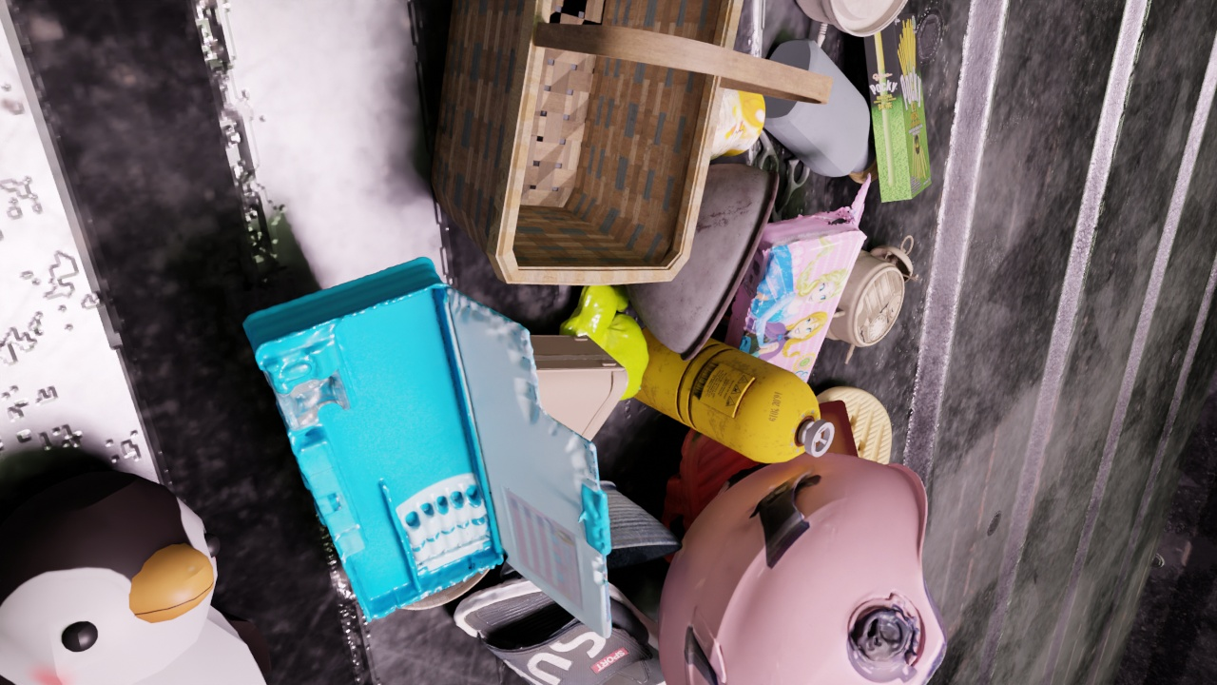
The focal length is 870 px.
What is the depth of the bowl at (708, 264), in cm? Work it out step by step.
Edge pixels: (773, 171), (656, 337)
True span ≈ 14.2 cm
Apparent span = √((773 − 656)² + (337 − 171)²) = 203 px
Distance = focal length × true span / apparent span = 870 × 14.2 / 203 = 60.9 cm
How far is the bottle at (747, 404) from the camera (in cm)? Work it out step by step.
Edge pixels: (647, 363), (832, 442)
True span ≈ 15.0 cm
Apparent span = √((832 − 647)² + (442 − 363)²) = 201 px
Distance = focal length × true span / apparent span = 870 × 15.0 / 201 = 64.9 cm
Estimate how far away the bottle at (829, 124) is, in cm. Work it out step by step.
Edge pixels: (769, 56), (865, 166)
True span ≈ 12.0 cm
Apparent span = √((865 − 769)² + (166 − 56)²) = 146 px
Distance = focal length × true span / apparent span = 870 × 12.0 / 146 = 71.5 cm
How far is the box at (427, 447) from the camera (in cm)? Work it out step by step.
Edge pixels: (429, 260), (570, 613)
True span ≈ 20.3 cm
Apparent span = √((570 − 429)² + (613 − 260)²) = 380 px
Distance = focal length × true span / apparent span = 870 × 20.3 / 380 = 46.5 cm
